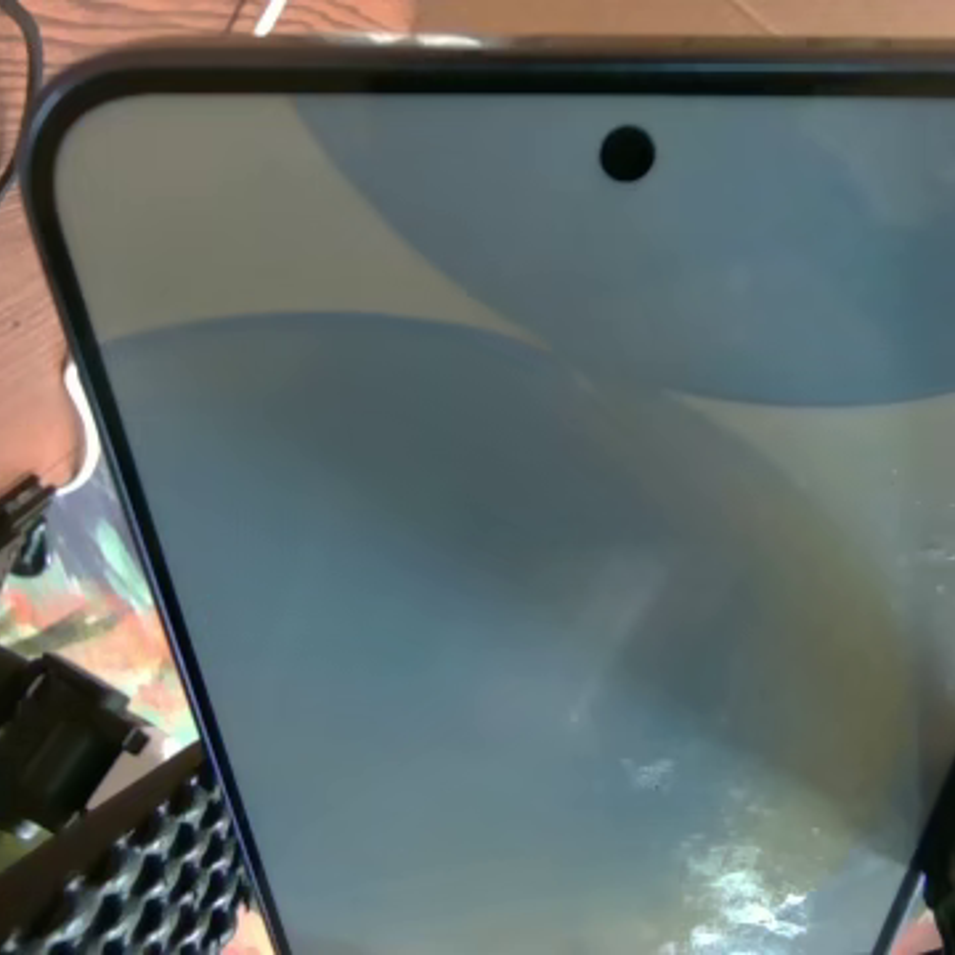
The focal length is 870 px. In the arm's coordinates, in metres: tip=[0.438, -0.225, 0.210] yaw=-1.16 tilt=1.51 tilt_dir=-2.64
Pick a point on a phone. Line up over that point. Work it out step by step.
Phone: pixel (614, 348)
Going straight down, the gripper lands at: (545, 784)
Gap right in the picture ~ 0.045 m
Gap up in the picture ~ 0.015 m
Picture right, in the arm's axes = (cos(yaw), sin(yaw)) = (cos(-1.16), sin(-1.16)) = (0.399, -0.917)
Picture up, in the arm's axes = (-sin(yaw), cos(yaw)) = (0.917, 0.399)
Move = gap right * picture right + gap up * picture up = 0.045 * (0.399, -0.917) + 0.015 * (0.917, 0.399) = (0.032, -0.035) m
Goal = tip + move = (0.438, -0.225) + (0.032, -0.035) = (0.470, -0.260) m
Length of the move = sqrt(0.032**2 + (-0.035)**2) = 0.047 m
Lined up to begin with (within 0.02 m)? 0.047 >= 0.02, so no
